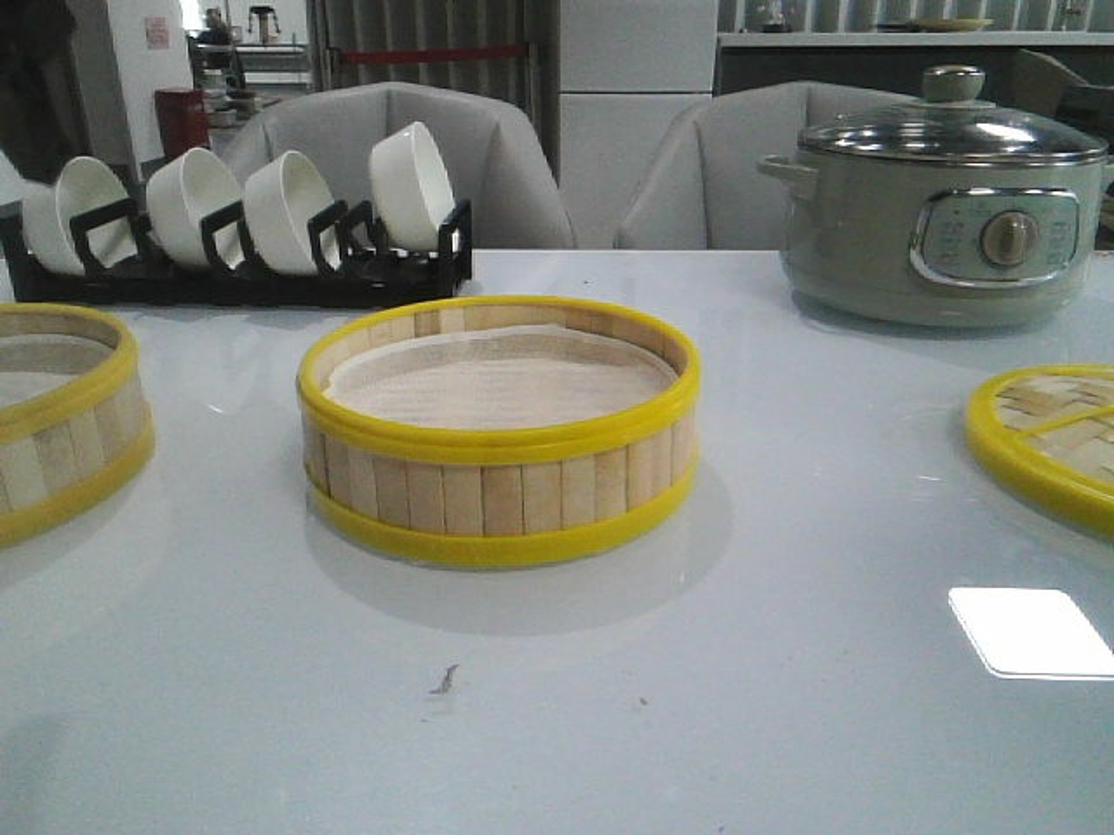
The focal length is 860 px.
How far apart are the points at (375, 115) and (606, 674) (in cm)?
94.6
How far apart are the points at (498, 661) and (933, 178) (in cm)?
49.7
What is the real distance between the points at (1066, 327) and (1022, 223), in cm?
14.4
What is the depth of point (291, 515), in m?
0.452
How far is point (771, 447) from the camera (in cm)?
51.8
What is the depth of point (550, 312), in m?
0.572
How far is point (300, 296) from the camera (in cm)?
76.3
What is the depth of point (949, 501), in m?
0.456
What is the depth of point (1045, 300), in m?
0.660
